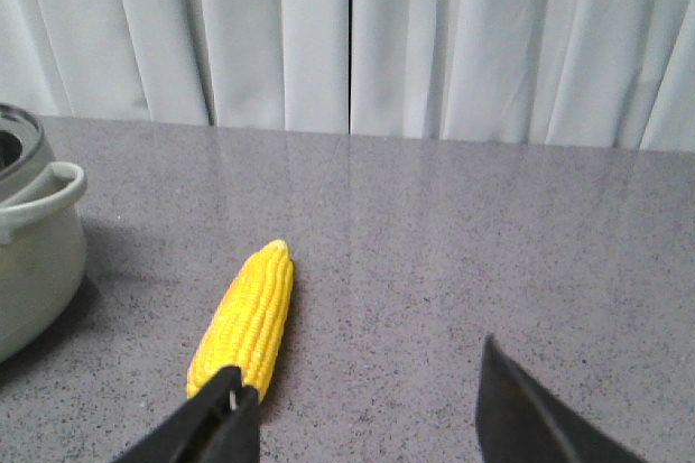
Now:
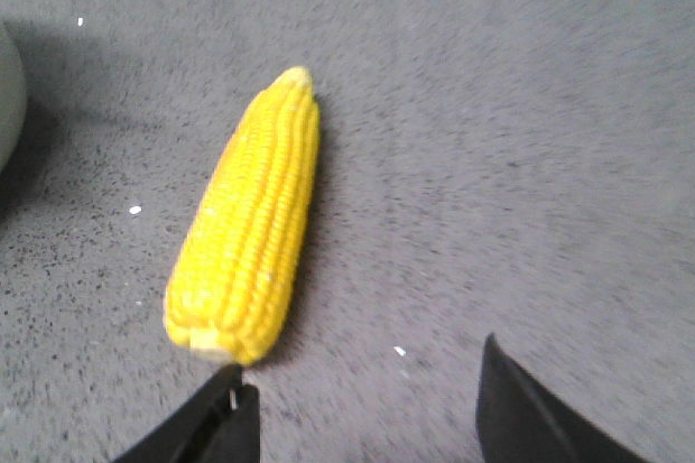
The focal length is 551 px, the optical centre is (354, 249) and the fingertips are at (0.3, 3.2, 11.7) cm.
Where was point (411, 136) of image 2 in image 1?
[357, 283]
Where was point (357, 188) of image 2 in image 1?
[319, 316]
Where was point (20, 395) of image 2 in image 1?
[73, 451]
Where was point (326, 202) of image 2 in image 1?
[297, 324]
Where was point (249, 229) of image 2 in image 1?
[247, 326]
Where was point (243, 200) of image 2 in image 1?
[243, 311]
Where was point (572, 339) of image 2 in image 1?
[465, 400]
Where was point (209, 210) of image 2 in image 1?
[220, 318]
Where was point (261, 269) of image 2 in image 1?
[255, 350]
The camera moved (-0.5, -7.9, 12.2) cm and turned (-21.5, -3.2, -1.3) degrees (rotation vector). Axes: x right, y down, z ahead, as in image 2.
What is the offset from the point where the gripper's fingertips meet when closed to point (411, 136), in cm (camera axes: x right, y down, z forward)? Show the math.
In image 1: (357, 283)
Lens distortion: small
Corrected for the turn = (357, 283) rotated by (21.5, 3.2, 1.3) degrees = (391, 71)
Disparity in y = 71 − 136 = -65 px
Pixels from centre = 71 − 249 = -178 px
Depth = (focal length × move down − pixels from centre × move ahead) ÷ disparity = (551 × (-7.9) − (-178) × 12.2) ÷ (-65) = (-4352.9 − (-2171.6)) ÷ (-65) = -2181.3 ÷ (-65) = 33.6 cm
Right of the camera = (x − centre x) × depth ÷ focal length = (411 − 354) × 33.6 ÷ 551 = 3.5 cm
Down from the camera = (y − centre y) × depth ÷ focal length = (136 − 249) × 33.6 ÷ 551 = -6.9 cm
Offset = (right, down, depth) − fingertips = (3.5, -6.9, 33.6) − (0.3, 3.2, 11.7) = (3.2, -10.1, 21.9) cm
If I closed now, would that point be between the fingertips? no
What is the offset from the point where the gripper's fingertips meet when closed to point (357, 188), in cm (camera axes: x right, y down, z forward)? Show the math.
In image 1: (319, 316)
Lens distortion: small
Corrected for the turn = (319, 316) rotated by (21.5, 3.2, 1.3) degrees = (351, 105)
Disparity in y = 105 − 188 = -83 px
Pixels from centre = 105 − 249 = -144 px
Depth = (focal length × move down − pixels from centre × move ahead) ÷ disparity = (551 × (-7.9) − (-144) × 12.2) ÷ (-83) = (-4352.9 − (-1756.8)) ÷ (-83) = -2596.1 ÷ (-83) = 31.3 cm
Right of the camera = (x − centre x) × depth ÷ focal length = (357 − 354) × 31.3 ÷ 551 = 0.2 cm
Down from the camera = (y − centre y) × depth ÷ focal length = (188 − 249) × 31.3 ÷ 551 = -3.5 cm
Offset = (right, down, depth) − fingertips = (0.2, -3.5, 31.3) − (0.3, 3.2, 11.7) = (-0.1, -6.7, 19.6) cm
If I closed now, would that point be between the fingertips? no
